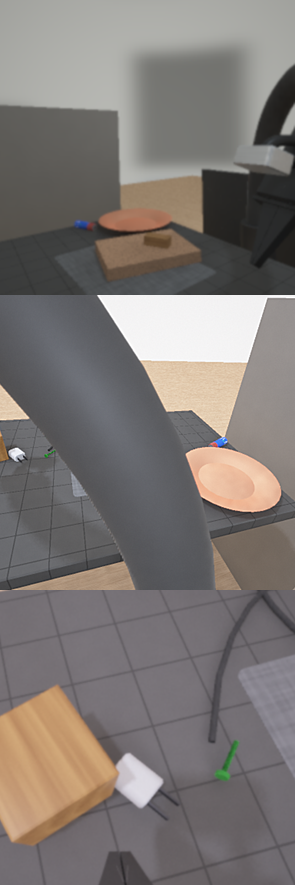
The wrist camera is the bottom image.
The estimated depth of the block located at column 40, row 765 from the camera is 6.0 inches.
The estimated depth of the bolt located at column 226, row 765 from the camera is 9.2 inches.
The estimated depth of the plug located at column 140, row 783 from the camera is 8.1 inches.
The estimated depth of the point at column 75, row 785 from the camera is 6.0 inches.
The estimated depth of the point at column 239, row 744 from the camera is 9.8 inches.
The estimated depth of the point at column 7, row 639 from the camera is 9.8 inches.
